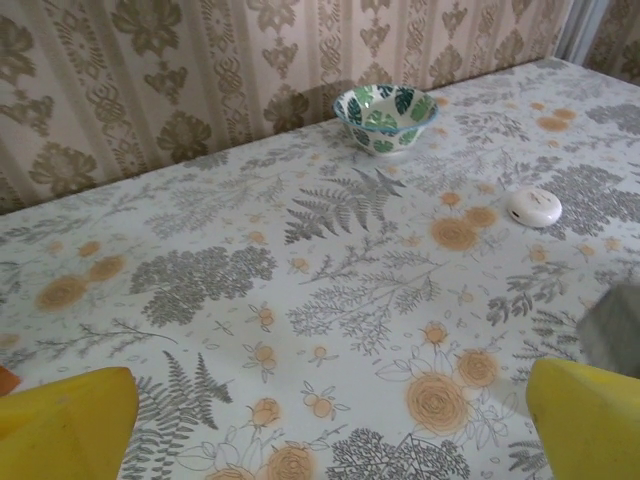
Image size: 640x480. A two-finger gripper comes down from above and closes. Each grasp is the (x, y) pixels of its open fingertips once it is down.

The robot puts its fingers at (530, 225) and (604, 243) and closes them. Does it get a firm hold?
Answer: No

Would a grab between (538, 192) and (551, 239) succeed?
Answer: Yes

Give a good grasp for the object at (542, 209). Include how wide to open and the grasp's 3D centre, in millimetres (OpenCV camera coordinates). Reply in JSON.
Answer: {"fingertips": [[496, 201], [568, 224]], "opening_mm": 70, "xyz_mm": [211, -29, 394]}

